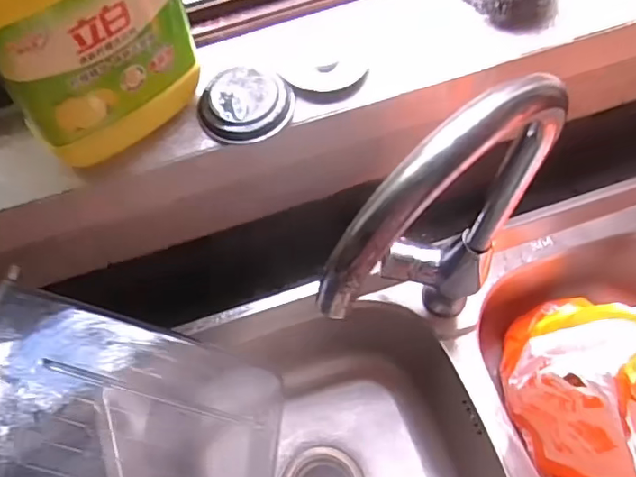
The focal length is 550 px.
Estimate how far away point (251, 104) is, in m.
0.47
